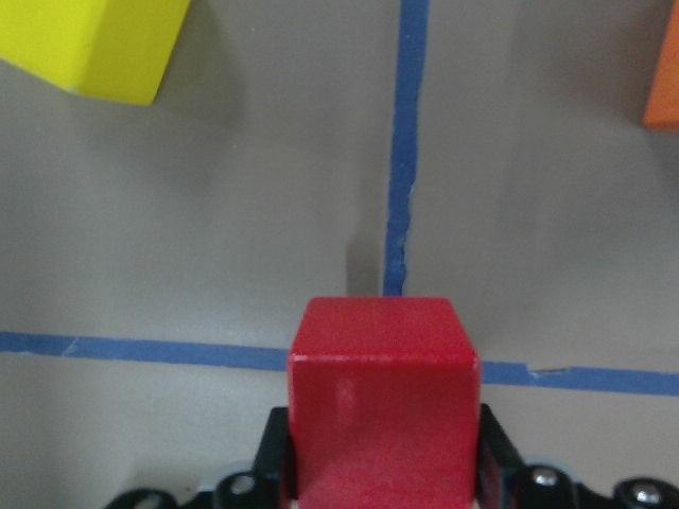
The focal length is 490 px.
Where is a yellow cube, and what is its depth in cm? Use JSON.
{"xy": [98, 48], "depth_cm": 14.2}
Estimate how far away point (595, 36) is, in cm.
17.1
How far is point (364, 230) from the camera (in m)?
0.19
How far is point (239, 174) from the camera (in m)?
0.19
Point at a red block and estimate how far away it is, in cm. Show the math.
Position in the image: (385, 370)
Opposite edges: (290, 403), (479, 403)
Apparent span = 479 - 290 = 189 px
Physical span ≈ 5.0 cm
Distance = focal length * physical span / apparent span = 490 * 5.0 / 189 = 13.0 cm
